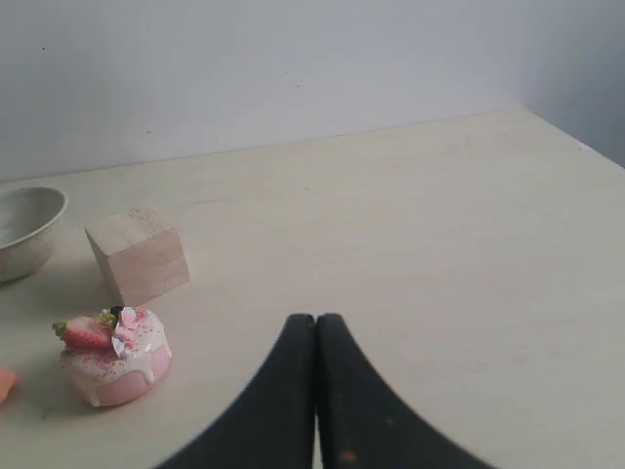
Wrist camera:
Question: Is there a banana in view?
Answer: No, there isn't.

Question: how much further forward from the gripper tips to the pink cake toy at [112, 357]
Use cm. Tell me briefly.
Answer: About 16.1cm along the axis.

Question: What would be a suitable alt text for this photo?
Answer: A small pink cake, a wooden block and part of a metallic bowl sit on the left of a pale tabletop, with a dark gripper in front.

Question: Exercise: find the lateral displacement from the fingertips to the pink cake toy at [112, 357]. Use cm. Tell me briefly.
Answer: From here, 12.7cm to the left.

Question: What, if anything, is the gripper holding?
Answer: The gripper is not holding anything.

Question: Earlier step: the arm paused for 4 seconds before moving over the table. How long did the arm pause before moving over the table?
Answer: It paused for 4 seconds.

